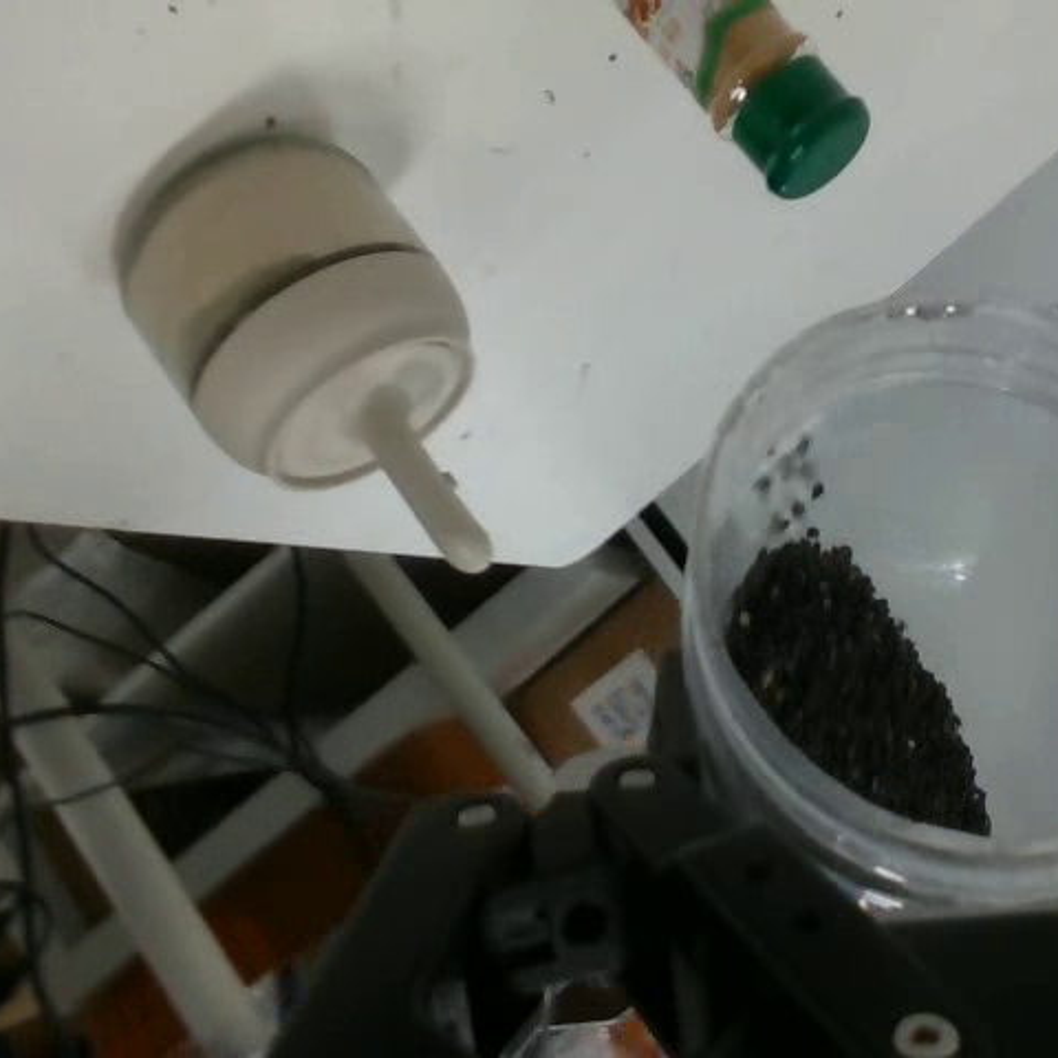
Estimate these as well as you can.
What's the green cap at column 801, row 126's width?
Close to 3.5 centimetres.
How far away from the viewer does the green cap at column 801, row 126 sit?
37.3 centimetres.
